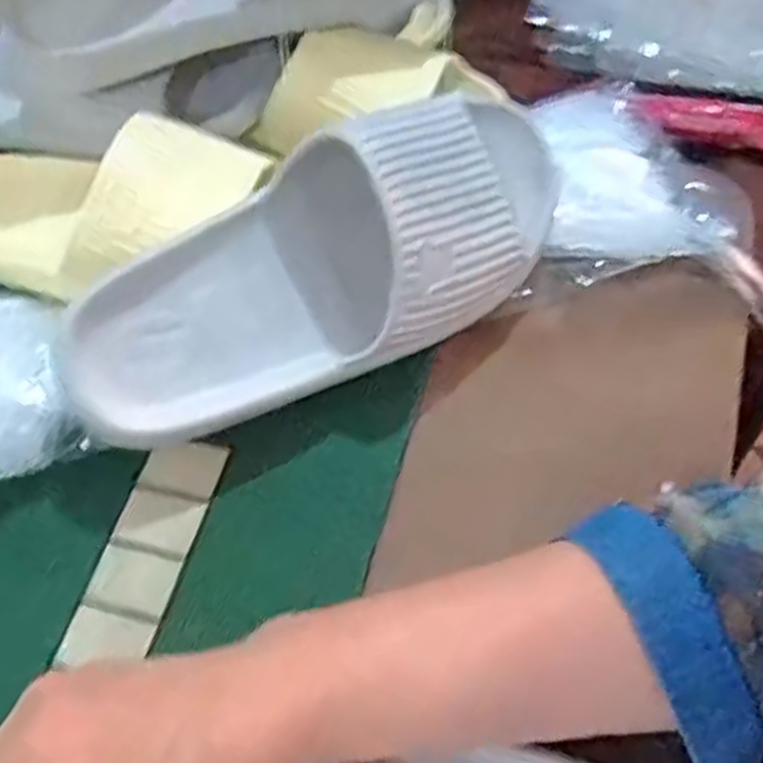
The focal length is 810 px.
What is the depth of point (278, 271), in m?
0.34
